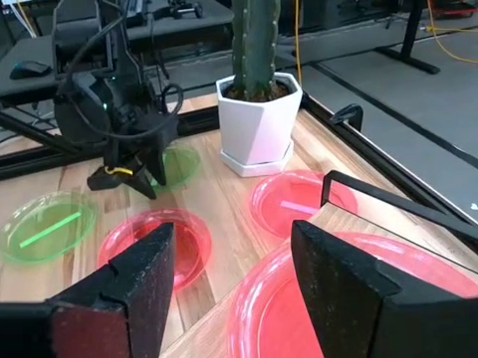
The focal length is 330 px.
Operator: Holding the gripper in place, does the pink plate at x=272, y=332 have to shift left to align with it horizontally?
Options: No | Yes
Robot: Yes
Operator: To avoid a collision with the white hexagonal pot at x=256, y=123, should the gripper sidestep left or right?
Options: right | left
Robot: left
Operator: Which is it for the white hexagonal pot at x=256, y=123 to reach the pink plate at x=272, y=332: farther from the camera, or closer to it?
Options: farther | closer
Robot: closer
